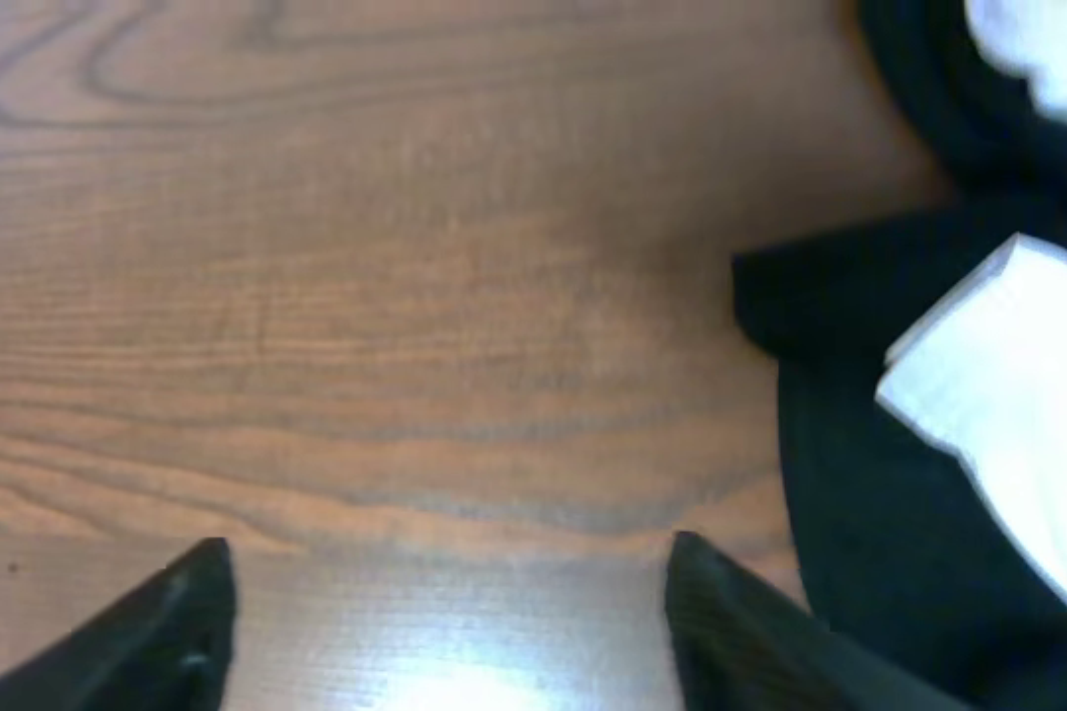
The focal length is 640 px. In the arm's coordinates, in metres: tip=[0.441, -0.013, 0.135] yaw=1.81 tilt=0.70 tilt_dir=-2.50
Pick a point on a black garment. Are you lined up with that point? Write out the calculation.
Black garment: pixel (1000, 147)
Spot straight below the gripper: (572, 529)
Gap right in the picture ≈ 0.133 m
Gap up in the picture ≈ 0.116 m
Picture right, in the arm's axes = (cos(yaw), sin(yaw)) = (cos(1.81), sin(1.81)) = (-0.237, 0.972)
Picture up, in the arm's axes = (-sin(yaw), cos(yaw)) = (-0.972, -0.237)
Move = gap right × picture right + gap up × picture up = 0.133 × (-0.237, 0.972) + 0.116 × (-0.972, -0.237) = (-0.144, 0.102) m
Goal = tip + move = (0.441, -0.013) + (-0.144, 0.102) = (0.297, 0.089) m
Length of the move = √((-0.144)² + 0.102²) = 0.176 m
Lined up (within 0.02 m)? 0.176 ≥ 0.02, so no
